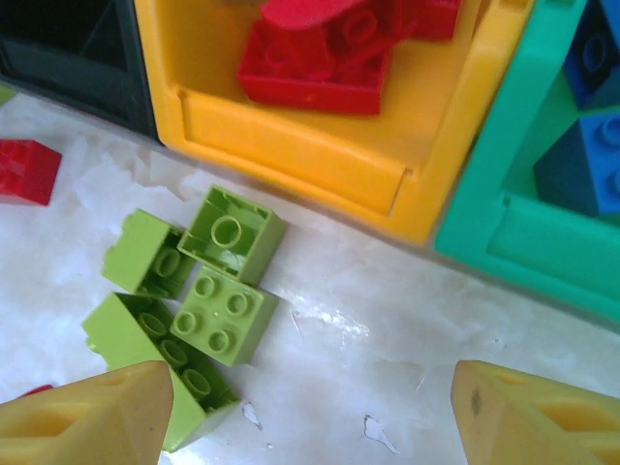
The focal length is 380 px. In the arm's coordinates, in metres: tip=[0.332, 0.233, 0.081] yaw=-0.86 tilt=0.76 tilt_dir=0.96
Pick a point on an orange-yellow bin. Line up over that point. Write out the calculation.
Orange-yellow bin: pixel (291, 155)
Spot straight below the gripper: (350, 366)
Error right in the picture ~ -0.014 m
Error up in the picture ~ 0.077 m
Picture right, in the arm's axes = (cos(yaw), sin(yaw)) = (cos(-0.86), sin(-0.86)) = (0.652, -0.758)
Picture up, in the arm's axes = (-sin(yaw), cos(yaw)) = (0.758, 0.652)
Move = error right * picture right + error up * picture up = -0.014 * (0.652, -0.758) + 0.077 * (0.758, 0.652) = (0.049, 0.061) m
Target = tip + move = (0.332, 0.233) + (0.049, 0.061) = (0.381, 0.294) m
Length of the move = sqrt(0.049**2 + 0.061**2) = 0.078 m
Lined up already (within 0.02 m)? 0.078 >= 0.02, so no
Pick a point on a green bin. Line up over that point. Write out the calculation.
Green bin: pixel (504, 223)
Spot straight below the gripper: (350, 366)
Error right in the picture ~ 0.055 m
Error up in the picture ~ 0.044 m
Picture right, in the arm's axes = (cos(yaw), sin(yaw)) = (cos(-0.86), sin(-0.86)) = (0.652, -0.758)
Picture up, in the arm's axes = (-sin(yaw), cos(yaw)) = (0.758, 0.652)
Move = error right * picture right + error up * picture up = 0.055 * (0.652, -0.758) + 0.044 * (0.758, 0.652) = (0.069, -0.013) m
Target = tip + move = (0.332, 0.233) + (0.069, -0.013) = (0.401, 0.220) m
Length of the move = sqrt(0.069**2 + (-0.013)**2) = 0.070 m
Lined up already (within 0.02 m)? 0.070 >= 0.02, so no
